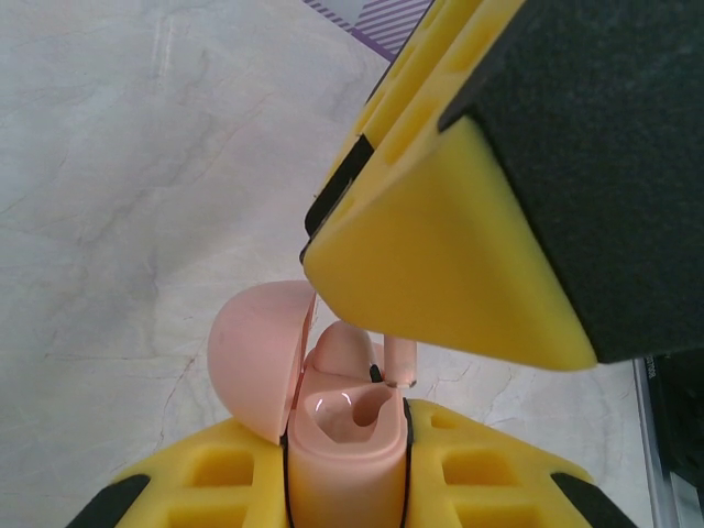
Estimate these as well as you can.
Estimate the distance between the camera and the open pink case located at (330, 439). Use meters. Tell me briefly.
Roughly 0.067 meters from the viewpoint.
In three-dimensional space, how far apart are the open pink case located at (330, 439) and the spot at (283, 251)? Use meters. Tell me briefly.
I get 0.211 meters.
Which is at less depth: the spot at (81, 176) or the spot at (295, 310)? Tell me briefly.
The nearer one is the spot at (295, 310).
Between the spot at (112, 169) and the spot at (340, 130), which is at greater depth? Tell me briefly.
The spot at (340, 130) is the farther one.
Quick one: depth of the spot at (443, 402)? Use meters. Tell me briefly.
It's 0.252 meters away.
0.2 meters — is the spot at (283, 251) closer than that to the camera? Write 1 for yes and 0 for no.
0
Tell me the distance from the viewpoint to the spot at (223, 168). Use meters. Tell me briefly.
The spot at (223, 168) sits about 0.295 meters away.
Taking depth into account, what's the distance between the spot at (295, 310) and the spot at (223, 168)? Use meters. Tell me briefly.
~0.243 meters
